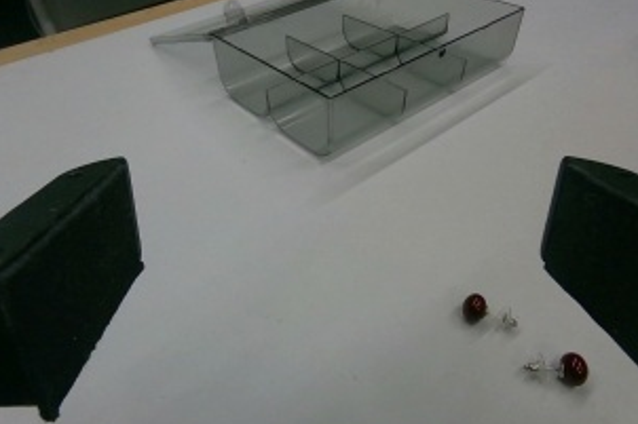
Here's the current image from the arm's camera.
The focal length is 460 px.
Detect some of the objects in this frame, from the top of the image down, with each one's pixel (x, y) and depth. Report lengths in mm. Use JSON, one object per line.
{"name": "red stud earring", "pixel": [474, 309], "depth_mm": 184}
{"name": "red stud earring", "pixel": [571, 370], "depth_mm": 163}

